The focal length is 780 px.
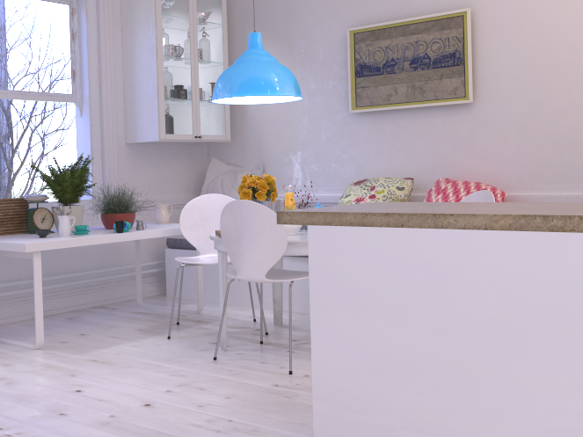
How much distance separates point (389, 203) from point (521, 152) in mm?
2417

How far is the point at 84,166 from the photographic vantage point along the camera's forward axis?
16.5 ft

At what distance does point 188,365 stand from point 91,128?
2577mm

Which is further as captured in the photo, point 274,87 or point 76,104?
point 76,104

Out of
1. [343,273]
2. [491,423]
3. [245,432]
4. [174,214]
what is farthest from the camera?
[174,214]

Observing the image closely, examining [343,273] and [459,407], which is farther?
[343,273]

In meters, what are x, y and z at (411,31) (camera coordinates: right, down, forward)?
(0.84, -1.32, 5.49)

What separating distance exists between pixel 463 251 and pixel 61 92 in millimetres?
4296

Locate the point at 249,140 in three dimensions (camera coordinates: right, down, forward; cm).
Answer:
(-36, -66, 656)

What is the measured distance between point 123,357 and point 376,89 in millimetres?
2728

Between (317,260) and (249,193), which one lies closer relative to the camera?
(317,260)

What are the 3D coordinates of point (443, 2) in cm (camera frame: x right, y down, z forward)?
(105, -149, 540)

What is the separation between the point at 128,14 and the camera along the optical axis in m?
5.99

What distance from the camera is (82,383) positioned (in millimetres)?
3677

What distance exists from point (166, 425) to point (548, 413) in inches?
59.3

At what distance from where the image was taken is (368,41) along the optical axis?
5.71m

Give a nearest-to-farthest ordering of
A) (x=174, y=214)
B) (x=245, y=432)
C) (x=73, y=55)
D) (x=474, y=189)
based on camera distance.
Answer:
(x=245, y=432)
(x=474, y=189)
(x=73, y=55)
(x=174, y=214)

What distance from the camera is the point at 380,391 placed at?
2.49 m

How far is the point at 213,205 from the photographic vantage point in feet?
16.7

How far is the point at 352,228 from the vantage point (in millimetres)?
2508

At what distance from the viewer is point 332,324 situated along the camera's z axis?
2.58 meters

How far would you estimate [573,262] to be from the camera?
2.10 metres

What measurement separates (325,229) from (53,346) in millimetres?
2526
